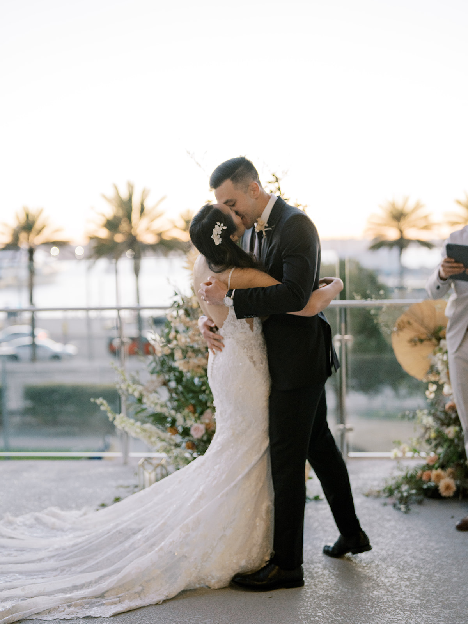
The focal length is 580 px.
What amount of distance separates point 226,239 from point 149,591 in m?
1.41

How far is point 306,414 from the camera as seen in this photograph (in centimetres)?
237

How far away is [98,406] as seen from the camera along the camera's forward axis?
191 inches

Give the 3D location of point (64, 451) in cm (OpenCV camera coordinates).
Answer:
(-136, 111, 462)

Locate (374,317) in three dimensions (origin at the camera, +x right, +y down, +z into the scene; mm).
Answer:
(984, 40, 4066)

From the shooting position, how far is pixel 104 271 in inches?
1227

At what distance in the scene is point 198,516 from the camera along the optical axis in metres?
2.35

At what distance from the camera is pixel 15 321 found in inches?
1619

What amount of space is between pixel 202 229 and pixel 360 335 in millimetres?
2335

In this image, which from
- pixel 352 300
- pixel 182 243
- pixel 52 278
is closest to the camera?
pixel 352 300

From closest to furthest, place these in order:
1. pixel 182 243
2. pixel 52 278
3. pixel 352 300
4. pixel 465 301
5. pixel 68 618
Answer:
1. pixel 68 618
2. pixel 465 301
3. pixel 352 300
4. pixel 182 243
5. pixel 52 278

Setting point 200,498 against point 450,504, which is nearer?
point 200,498

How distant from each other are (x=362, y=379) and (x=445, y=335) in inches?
43.6

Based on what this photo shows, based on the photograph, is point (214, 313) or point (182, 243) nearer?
point (214, 313)

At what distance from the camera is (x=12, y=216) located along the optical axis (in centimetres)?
2641

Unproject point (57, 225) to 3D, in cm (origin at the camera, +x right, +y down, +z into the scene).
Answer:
(-839, -412, 2761)

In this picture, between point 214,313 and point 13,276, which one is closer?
point 214,313

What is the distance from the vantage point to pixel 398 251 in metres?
24.9

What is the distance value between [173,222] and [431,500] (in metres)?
22.6

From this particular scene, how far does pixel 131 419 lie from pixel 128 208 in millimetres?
21961

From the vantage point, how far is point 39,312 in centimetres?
472

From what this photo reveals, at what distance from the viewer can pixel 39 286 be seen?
31.7 meters

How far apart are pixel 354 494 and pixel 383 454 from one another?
80 centimetres
